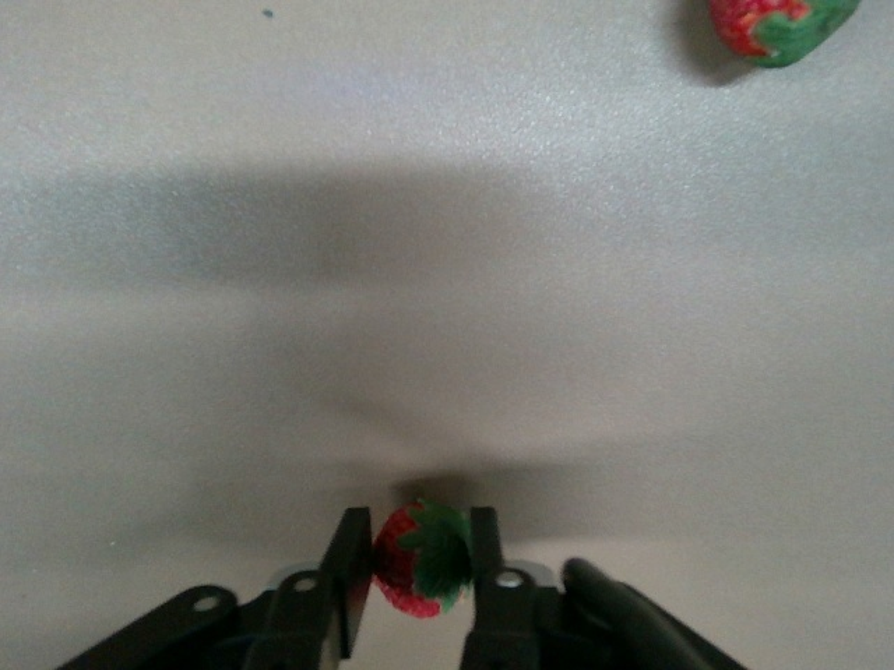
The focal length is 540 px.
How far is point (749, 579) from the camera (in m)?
0.176
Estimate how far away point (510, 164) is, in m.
0.140
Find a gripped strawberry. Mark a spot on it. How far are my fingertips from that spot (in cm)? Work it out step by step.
Where the fingertips would meet: pixel (414, 533), depth ≈ 16.4 cm
Gripped strawberry: pixel (419, 557), depth ≈ 14.8 cm
Ahead = object depth - fingertip depth = 14.8 - 16.4 = -1.6 cm
Right of the fingertips ≈ 0.2 cm
Down from the fingertips ≈ 0.1 cm
Straight-line distance = √(ahead² + right² + down²) = √((-1.6)² + 0.2² + 0.1²) = 1.6 cm
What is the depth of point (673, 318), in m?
0.151
